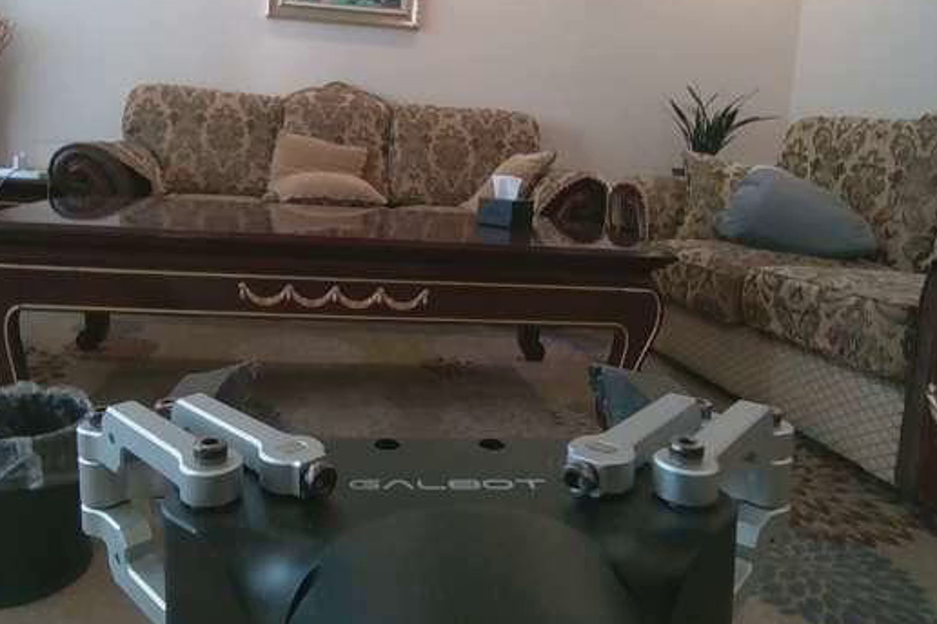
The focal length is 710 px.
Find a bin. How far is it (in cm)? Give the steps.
Position in the image: (11, 490)
Edge pixels: (10, 387), (10, 604)
Size in the image = 604 − 387 = 217 px
True size ≈ 34.7 cm
Depth = focal length × true size ÷ size in the image = 710 × 34.7 ÷ 217 = 113.5 cm
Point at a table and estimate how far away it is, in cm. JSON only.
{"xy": [307, 273], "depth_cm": 170.8}
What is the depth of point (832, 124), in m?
2.681
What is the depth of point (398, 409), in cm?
199.9
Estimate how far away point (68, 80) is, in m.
3.642
